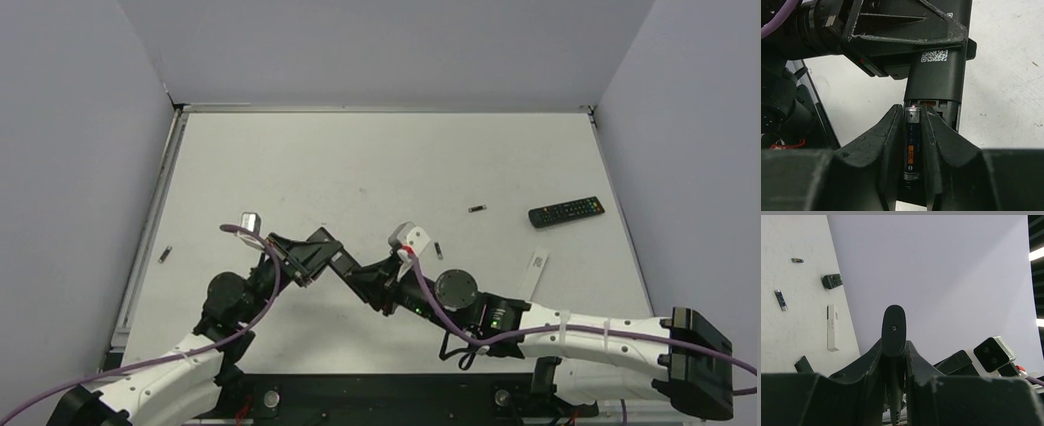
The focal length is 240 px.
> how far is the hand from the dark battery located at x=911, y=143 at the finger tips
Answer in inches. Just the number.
0.8
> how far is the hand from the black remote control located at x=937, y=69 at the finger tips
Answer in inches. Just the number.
1.3
